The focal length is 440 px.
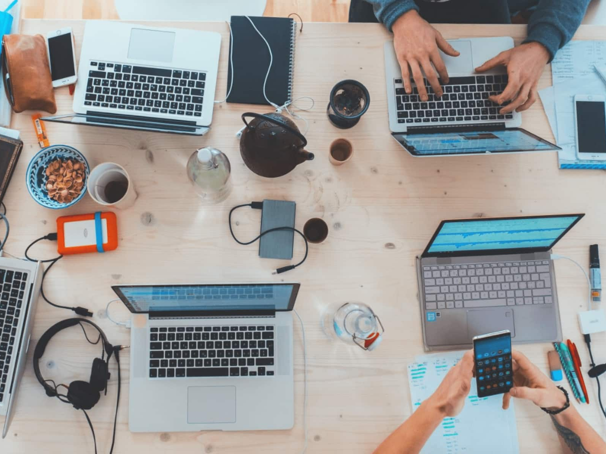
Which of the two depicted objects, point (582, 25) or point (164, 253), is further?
point (582, 25)

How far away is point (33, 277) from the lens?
1.00 m

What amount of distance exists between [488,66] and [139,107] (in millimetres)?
900

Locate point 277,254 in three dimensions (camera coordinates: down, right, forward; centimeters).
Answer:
(7, -7, 111)

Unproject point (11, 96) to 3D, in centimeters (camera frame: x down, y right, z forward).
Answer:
(-34, -75, 107)

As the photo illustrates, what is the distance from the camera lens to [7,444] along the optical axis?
0.97 metres

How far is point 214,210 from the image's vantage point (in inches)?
44.2

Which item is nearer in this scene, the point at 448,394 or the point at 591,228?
the point at 448,394

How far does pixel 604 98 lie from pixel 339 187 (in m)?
0.75

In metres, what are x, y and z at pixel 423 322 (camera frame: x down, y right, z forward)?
(0.24, 0.30, 1.12)

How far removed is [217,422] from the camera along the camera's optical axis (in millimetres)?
1023

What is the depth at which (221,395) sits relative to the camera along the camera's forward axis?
3.39ft

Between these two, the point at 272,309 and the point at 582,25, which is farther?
the point at 582,25

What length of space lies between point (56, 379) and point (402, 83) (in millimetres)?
1160

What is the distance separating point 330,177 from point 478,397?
2.11 ft

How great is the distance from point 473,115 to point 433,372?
666mm

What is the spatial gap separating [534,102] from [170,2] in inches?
46.5

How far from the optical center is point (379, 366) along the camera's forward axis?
110 centimetres

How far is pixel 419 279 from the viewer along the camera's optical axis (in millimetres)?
1133

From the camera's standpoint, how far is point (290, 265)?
111 centimetres

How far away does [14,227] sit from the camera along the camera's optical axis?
106 cm
